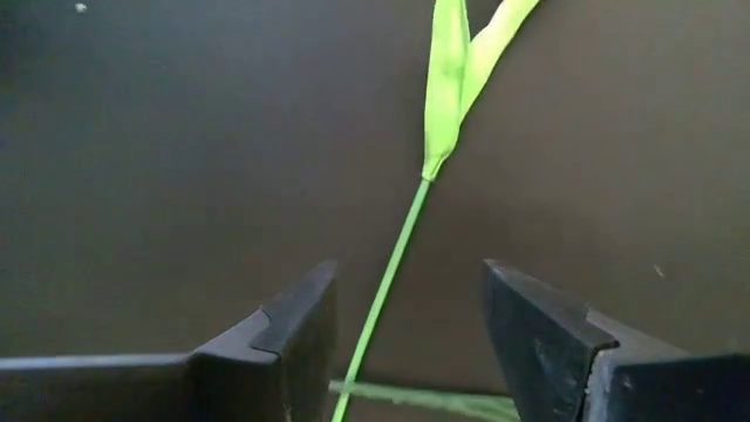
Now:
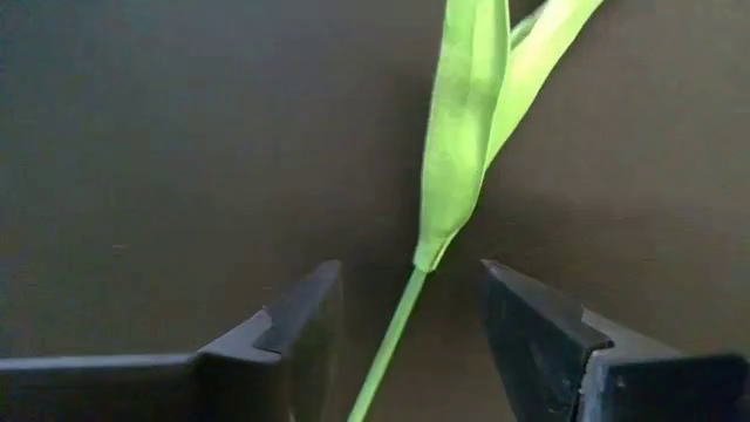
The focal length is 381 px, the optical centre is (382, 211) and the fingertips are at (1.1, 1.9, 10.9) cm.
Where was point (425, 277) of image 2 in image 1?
[427, 189]
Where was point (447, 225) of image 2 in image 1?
[440, 150]
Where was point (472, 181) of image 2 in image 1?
[454, 120]
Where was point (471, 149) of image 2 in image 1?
[452, 99]
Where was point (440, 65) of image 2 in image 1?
[431, 53]
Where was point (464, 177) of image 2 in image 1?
[448, 114]
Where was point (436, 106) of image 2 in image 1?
[430, 76]
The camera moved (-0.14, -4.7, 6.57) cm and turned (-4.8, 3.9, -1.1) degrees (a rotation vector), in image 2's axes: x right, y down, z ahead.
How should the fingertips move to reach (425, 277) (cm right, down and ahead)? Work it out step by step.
In image 1: (427, 189)
Lens distortion: small
Without the rotation = (427, 189) rotated by (4.8, -3.9, 1.1) degrees = (402, 158)
Parallax in y = 158 - 277 = -119 px
Pixels from centre = 158 - 211 = -53 px
Depth = (focal length · move down - pixels from centre · move ahead) / parallax = (381 · (-4.7) - (-53) · 6.57) / (-119) = (-1790.7 - (-348.21)) / (-119) = -1442.49 / (-119) = 12.1 cm
Right of the camera = (x - centre x) · depth / focal length = (425 - 382) · 12.1 / 381 = 1.4 cm
Down from the camera = (y - centre y) · depth / focal length = (277 - 211) · 12.1 / 381 = 2.1 cm
Offset = (right, down, depth) - fingertips = (1.4, 2.1, 12.1) - (1.1, 1.9, 10.9) = (0.3, 0.2, 1.2) cm
Is that point where the fingertips would close? maybe
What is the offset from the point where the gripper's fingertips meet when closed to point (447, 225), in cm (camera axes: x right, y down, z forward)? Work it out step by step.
In image 1: (440, 150)
Lens distortion: small
Without the rotation = (440, 150) rotated by (4.8, -3.9, 1.1) degrees = (416, 118)
Parallax in y = 118 - 225 = -107 px
Pixels from centre = 118 - 211 = -93 px
Depth = (focal length · move down - pixels from centre · move ahead) / parallax = (381 · (-4.7) - (-93) · 6.57) / (-107) = (-1790.7 - (-611.01)) / (-107) = -1179.69 / (-107) = 11.0 cm
Right of the camera = (x - centre x) · depth / focal length = (447 - 382) · 11.0 / 381 = 1.9 cm
Down from the camera = (y - centre y) · depth / focal length = (225 - 211) · 11.0 / 381 = 0.4 cm
Offset = (right, down, depth) - fingertips = (1.9, 0.4, 11.0) - (1.1, 1.9, 10.9) = (0.8, -1.5, 0.1) cm
Is that point where the fingertips would close? maybe
